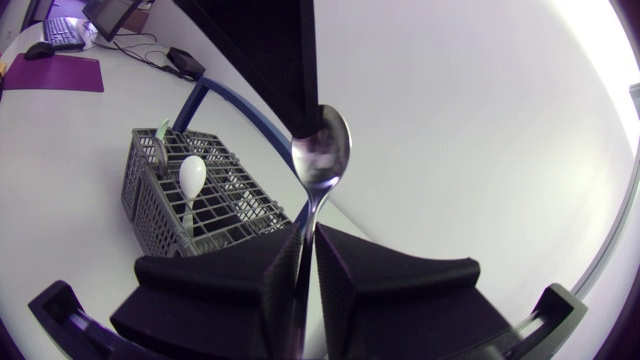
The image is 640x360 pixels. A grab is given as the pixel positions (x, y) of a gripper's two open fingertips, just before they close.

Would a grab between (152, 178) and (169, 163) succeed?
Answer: Yes

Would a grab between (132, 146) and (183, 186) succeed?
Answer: No

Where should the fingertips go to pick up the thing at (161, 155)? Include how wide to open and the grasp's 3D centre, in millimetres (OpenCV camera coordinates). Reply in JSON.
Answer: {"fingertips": [[138, 155], [173, 178]], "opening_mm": 46, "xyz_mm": [-151, -2, 184]}

